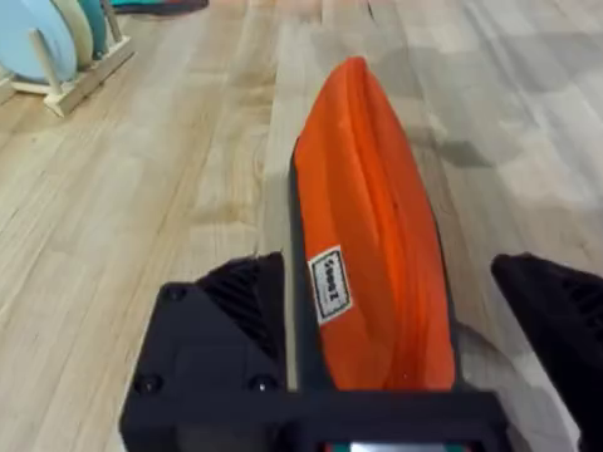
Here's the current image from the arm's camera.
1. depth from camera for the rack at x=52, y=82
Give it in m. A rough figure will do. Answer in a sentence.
It's roughly 0.39 meters from the lens.
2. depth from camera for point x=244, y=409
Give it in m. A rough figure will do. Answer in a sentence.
It's roughly 0.08 meters from the lens.
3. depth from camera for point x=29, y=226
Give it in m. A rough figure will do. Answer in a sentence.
It's roughly 0.30 meters from the lens.
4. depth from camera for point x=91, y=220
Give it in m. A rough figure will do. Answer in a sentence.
It's roughly 0.31 meters from the lens.
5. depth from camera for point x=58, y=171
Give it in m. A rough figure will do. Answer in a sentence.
It's roughly 0.34 meters from the lens.
